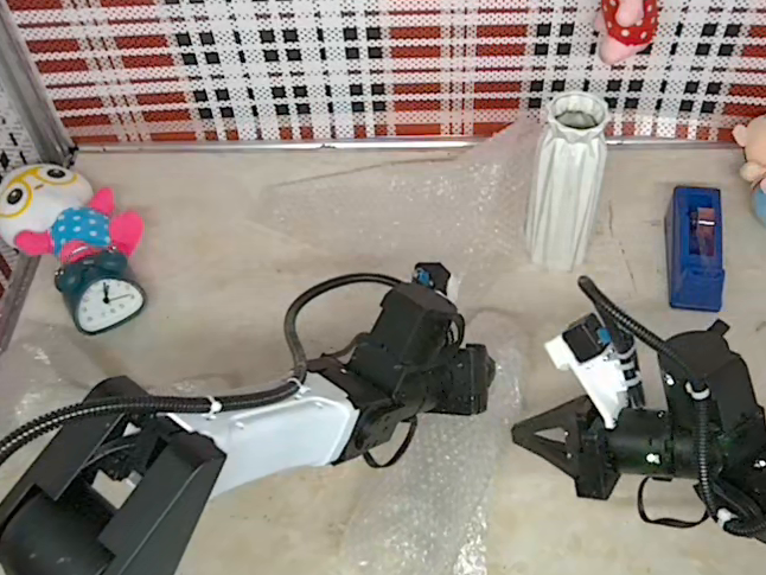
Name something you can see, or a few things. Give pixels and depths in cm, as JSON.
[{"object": "blue tape dispenser", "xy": [697, 278], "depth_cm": 102.2}, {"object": "white pink owl plush", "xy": [44, 210], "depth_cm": 107.9}, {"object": "teal alarm clock", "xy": [102, 292], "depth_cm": 101.6}, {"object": "tall white ribbed vase", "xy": [566, 185], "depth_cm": 97.8}, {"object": "bubble wrap pile", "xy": [465, 212], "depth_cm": 110.1}]
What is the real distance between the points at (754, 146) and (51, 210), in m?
0.909
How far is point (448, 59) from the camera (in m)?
1.189
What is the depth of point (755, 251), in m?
1.130
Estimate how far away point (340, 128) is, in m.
1.279
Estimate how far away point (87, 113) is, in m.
1.226
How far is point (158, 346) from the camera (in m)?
1.052
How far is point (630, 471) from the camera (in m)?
0.779
